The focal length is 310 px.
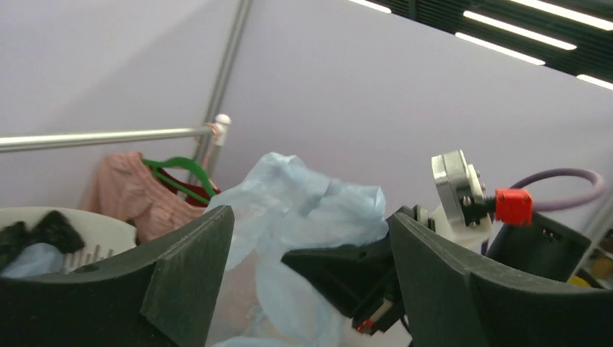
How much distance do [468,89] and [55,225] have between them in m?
0.928

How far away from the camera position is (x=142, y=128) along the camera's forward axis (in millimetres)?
760

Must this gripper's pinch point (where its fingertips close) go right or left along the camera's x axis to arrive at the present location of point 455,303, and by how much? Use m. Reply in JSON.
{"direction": "right", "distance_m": 0.038}

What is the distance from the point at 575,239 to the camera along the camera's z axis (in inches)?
8.93

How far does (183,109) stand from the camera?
0.868m

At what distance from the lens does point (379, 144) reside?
824 mm

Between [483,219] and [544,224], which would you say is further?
[544,224]

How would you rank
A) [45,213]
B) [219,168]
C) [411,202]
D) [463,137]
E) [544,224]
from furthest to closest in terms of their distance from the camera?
[219,168], [411,202], [463,137], [45,213], [544,224]

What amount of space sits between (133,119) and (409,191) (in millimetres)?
703

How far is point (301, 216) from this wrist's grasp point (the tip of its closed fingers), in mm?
115

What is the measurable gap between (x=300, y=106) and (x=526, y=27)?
3490 millimetres

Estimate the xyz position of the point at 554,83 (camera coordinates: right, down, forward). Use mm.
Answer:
(538, -207, 684)

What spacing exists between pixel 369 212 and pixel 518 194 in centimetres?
10.2

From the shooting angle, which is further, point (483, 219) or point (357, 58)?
point (357, 58)

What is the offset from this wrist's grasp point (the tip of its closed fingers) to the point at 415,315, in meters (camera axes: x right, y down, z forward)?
(0.037, 0.031, -0.039)

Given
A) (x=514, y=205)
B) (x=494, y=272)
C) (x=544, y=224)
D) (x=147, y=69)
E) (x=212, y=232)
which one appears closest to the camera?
(x=494, y=272)

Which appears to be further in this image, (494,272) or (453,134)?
(453,134)

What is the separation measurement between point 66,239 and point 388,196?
0.730 meters

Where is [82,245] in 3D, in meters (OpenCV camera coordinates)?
(-0.470, 0.141, 0.632)

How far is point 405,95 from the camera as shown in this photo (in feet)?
2.567

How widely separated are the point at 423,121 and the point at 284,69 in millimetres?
401

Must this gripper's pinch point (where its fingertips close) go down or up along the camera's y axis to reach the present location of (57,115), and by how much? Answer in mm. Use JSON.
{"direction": "up", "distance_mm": 131}

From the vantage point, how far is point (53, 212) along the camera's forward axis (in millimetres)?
590

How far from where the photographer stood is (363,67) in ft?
2.626

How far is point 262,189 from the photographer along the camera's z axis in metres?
0.263

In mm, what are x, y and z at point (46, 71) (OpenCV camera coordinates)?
(-448, -177, 520)

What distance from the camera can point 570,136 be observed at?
0.691 metres
